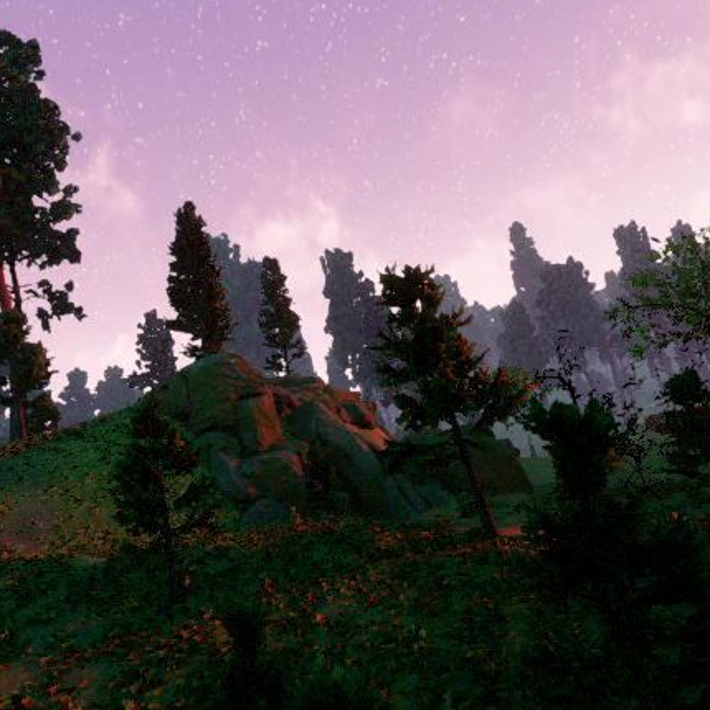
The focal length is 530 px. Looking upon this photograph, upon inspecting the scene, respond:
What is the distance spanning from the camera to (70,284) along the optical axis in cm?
4922

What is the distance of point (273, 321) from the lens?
58.7 meters

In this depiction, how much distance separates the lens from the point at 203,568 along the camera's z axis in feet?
61.2

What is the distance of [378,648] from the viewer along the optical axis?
13866mm

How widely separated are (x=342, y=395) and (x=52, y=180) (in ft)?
114

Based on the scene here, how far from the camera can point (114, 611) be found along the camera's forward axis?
15.7 metres

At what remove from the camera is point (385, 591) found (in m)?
16.6

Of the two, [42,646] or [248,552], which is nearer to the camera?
[42,646]

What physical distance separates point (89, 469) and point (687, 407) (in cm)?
2880

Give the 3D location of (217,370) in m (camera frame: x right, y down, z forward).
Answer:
(-8.39, 0.86, 32.50)

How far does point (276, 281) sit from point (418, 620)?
156 ft

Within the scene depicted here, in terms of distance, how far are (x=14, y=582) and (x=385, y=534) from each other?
12692 mm

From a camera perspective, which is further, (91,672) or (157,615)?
(157,615)

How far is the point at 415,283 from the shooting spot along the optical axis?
22.4m

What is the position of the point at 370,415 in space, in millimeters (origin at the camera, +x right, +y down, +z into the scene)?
(1631, 5875, 53333)

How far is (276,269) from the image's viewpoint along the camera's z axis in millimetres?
60509

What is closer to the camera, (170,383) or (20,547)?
(20,547)

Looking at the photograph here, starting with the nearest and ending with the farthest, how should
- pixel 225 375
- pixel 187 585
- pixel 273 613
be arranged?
pixel 273 613, pixel 187 585, pixel 225 375

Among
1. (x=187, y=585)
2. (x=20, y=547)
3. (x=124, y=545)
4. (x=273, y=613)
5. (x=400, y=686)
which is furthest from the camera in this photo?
(x=20, y=547)

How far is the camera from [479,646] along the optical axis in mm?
13540

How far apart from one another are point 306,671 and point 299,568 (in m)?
5.69

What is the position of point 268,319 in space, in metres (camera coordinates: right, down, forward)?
(-9.49, -4.08, 58.22)

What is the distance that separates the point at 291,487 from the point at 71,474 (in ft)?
38.1
